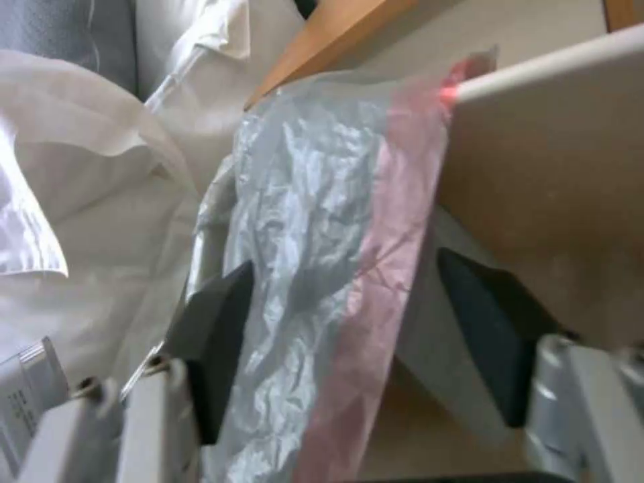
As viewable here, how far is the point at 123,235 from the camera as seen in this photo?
14.58 inches

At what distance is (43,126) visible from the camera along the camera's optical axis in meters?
0.292

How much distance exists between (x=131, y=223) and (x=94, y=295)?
73 mm

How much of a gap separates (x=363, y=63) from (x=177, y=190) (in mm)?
250

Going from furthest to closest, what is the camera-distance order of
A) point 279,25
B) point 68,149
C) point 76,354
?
point 279,25 → point 76,354 → point 68,149

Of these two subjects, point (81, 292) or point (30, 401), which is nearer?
point (30, 401)

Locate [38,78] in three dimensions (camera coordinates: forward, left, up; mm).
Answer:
(305, 268, 116)

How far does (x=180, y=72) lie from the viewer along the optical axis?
19.45 inches

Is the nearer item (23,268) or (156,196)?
(23,268)

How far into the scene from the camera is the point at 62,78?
320 mm

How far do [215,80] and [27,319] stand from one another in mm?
339

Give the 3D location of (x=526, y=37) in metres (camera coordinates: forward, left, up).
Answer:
(0.243, -0.153, 0.115)

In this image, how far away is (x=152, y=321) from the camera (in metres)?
0.406

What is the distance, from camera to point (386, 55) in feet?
0.995

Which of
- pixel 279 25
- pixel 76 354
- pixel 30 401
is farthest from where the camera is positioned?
pixel 279 25

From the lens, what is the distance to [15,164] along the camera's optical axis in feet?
0.891

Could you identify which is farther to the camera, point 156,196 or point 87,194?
point 156,196

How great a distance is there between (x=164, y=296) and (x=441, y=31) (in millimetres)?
379

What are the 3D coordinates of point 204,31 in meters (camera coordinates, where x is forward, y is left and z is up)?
(0.515, 0.187, 0.250)

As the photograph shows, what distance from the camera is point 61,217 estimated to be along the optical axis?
316 mm

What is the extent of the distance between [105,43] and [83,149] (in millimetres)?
286

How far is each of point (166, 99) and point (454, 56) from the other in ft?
1.299

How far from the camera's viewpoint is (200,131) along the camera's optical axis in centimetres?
49.0
